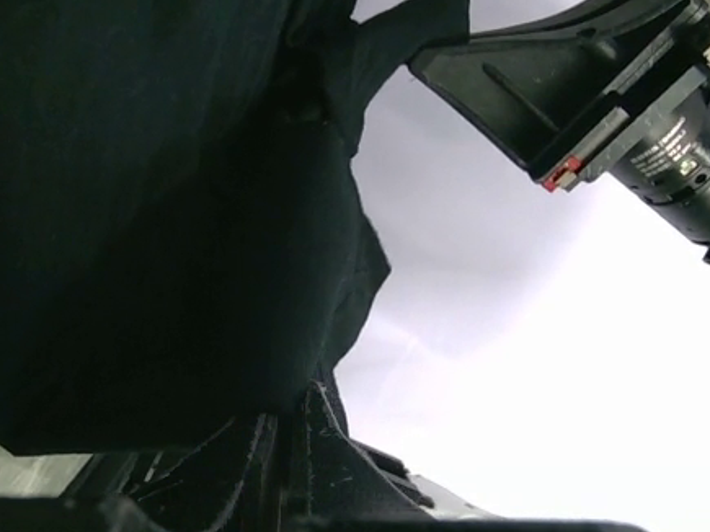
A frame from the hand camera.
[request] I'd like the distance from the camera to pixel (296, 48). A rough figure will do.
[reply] About 24 cm
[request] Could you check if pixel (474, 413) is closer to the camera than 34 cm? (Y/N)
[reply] N
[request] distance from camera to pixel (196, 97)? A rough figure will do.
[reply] About 16 cm
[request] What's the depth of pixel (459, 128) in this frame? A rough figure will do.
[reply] About 54 cm
